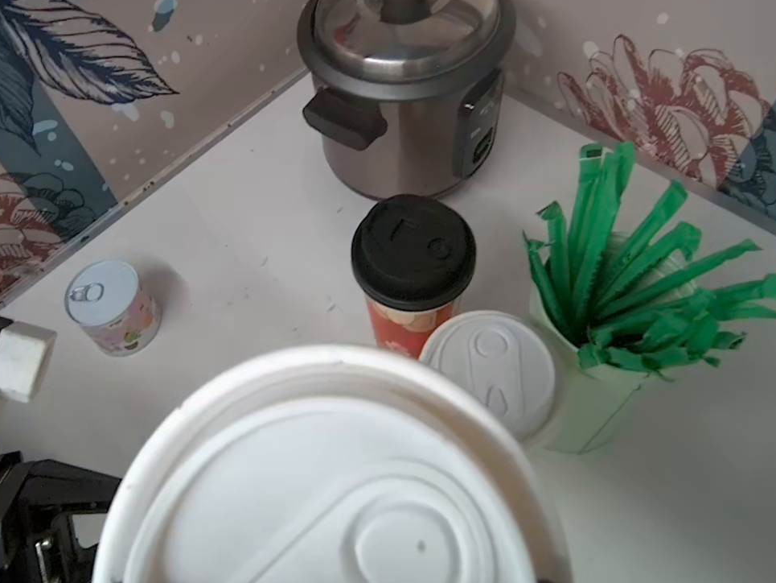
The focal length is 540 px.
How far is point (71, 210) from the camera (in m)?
0.699
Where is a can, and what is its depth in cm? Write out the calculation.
Position in the image: (108, 304)
Endpoints: (81, 271), (149, 341)
Apparent span = sqrt((149 - 81)**2 + (341 - 271)**2) = 98 px
True span ~ 9.5 cm
Depth = focal length * true span / apparent span = 540 * 9.5 / 98 = 52.3 cm
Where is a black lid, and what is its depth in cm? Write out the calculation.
Position in the image: (414, 244)
Endpoints: (402, 310), (424, 197)
Apparent span = sqrt((424 - 402)**2 + (310 - 197)**2) = 115 px
True span ~ 8.1 cm
Depth = focal length * true span / apparent span = 540 * 8.1 / 115 = 38.0 cm
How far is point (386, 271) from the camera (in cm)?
36.4
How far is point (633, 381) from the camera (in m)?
0.355
